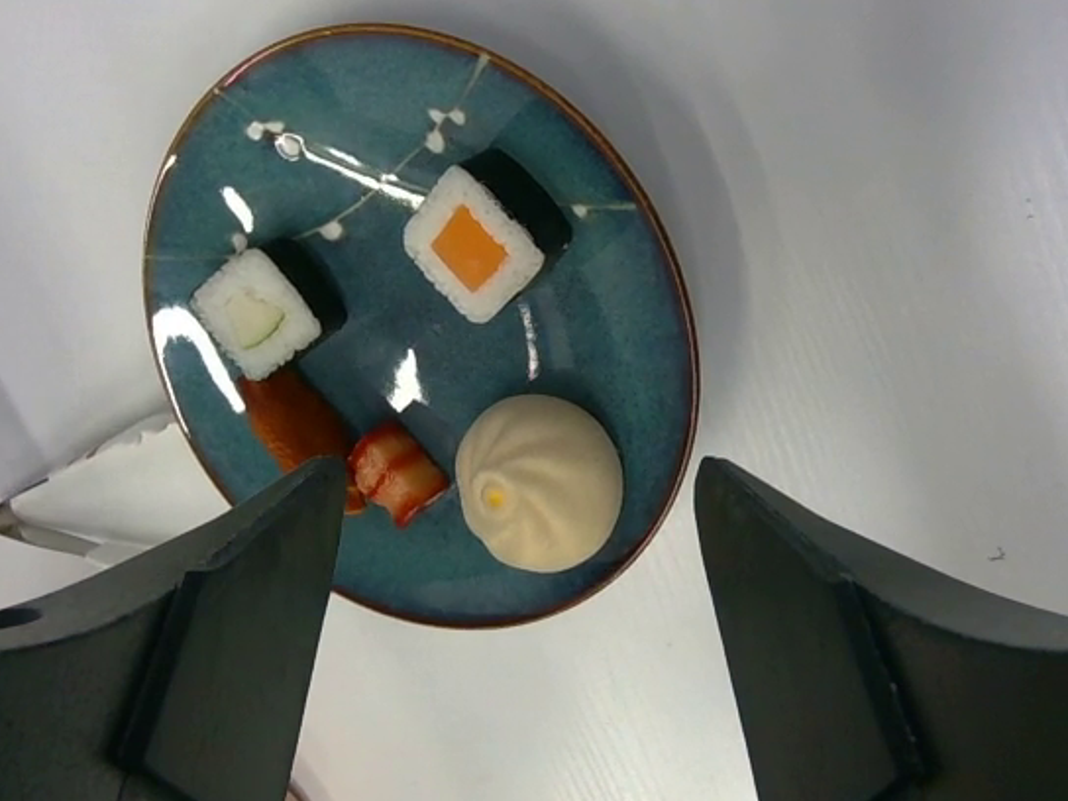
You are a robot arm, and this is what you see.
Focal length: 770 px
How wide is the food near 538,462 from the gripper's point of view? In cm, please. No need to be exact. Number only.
5
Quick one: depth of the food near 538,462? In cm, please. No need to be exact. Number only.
24
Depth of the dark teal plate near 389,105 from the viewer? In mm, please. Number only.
243
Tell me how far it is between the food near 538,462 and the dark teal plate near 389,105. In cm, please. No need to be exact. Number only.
12
